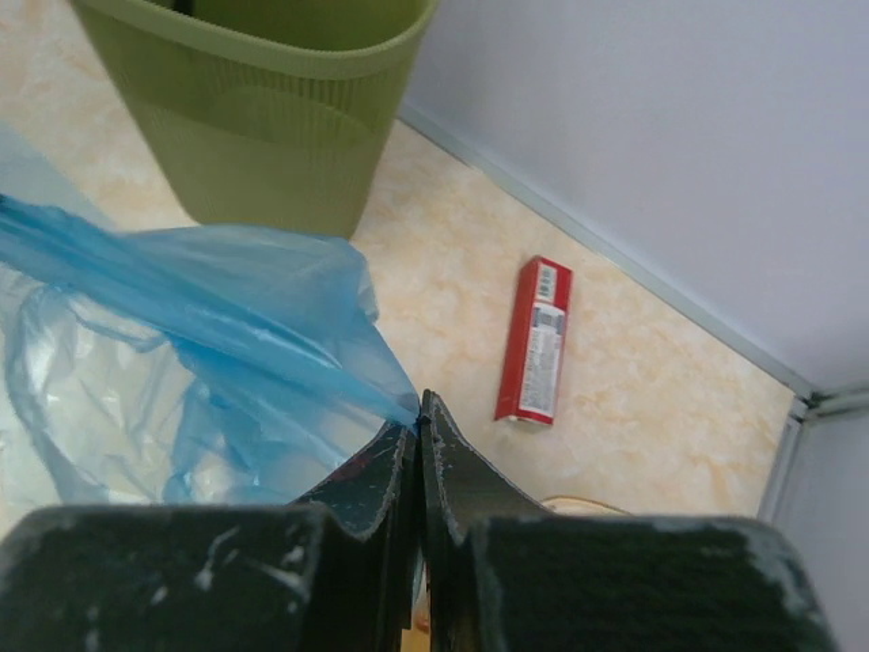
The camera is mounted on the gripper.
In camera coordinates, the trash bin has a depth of 33.8 cm.
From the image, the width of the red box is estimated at 5.8 cm.
